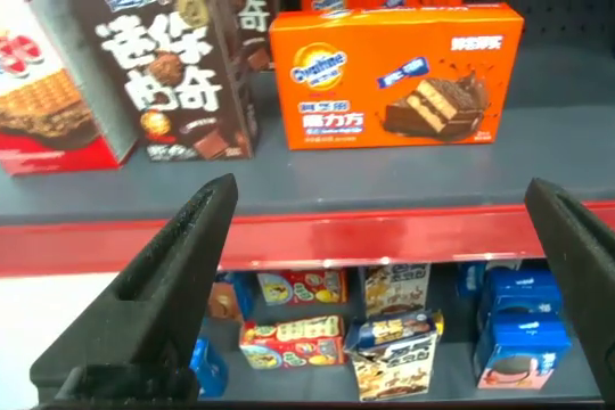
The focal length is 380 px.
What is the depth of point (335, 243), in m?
0.272
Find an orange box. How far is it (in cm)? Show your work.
Position in the image: (393, 74)
Opposite edges: (277, 81), (510, 72)
Span in the image = sqrt((510 - 277)**2 + (81 - 72)**2) = 233 px
Physical span ~ 17.1 cm
Depth = focal length * physical span / span in the image = 380 * 17.1 / 233 = 27.9 cm
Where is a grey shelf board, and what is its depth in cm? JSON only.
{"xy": [608, 131], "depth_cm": 33.2}
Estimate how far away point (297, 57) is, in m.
0.263
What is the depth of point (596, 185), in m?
0.280
